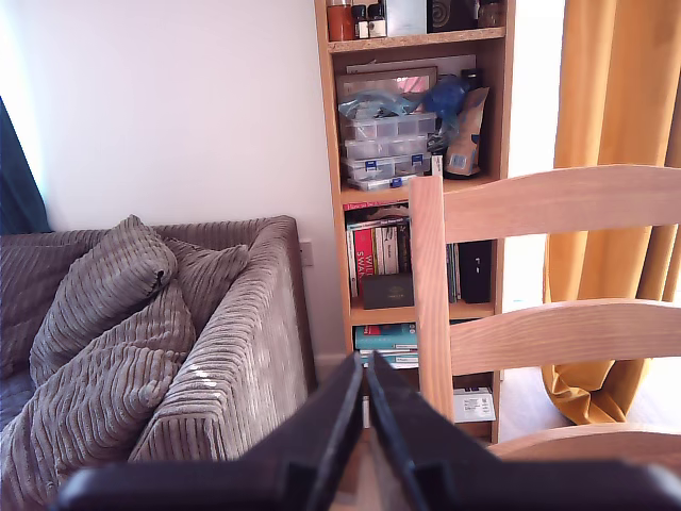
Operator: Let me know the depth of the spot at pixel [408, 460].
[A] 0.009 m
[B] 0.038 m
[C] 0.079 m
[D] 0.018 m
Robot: C
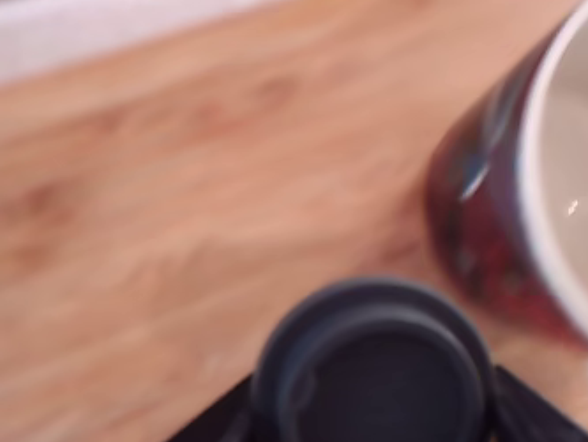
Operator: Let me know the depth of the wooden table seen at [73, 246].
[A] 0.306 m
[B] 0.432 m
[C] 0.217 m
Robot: C
